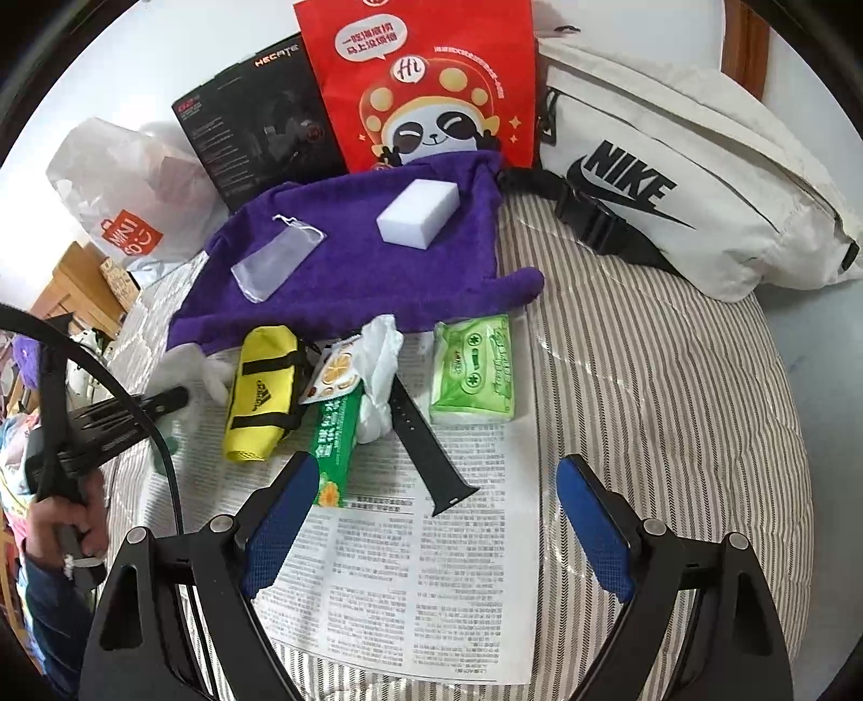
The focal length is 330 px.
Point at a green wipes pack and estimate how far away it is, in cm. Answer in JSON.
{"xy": [475, 372], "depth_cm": 20.4}
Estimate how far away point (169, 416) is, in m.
0.188
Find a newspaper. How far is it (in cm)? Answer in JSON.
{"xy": [432, 583], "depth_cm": 17.1}
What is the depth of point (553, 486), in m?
0.193
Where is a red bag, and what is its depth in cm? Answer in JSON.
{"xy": [426, 87], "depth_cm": 25.1}
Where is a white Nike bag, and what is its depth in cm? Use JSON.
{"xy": [675, 178], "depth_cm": 19.1}
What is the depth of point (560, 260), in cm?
28.2
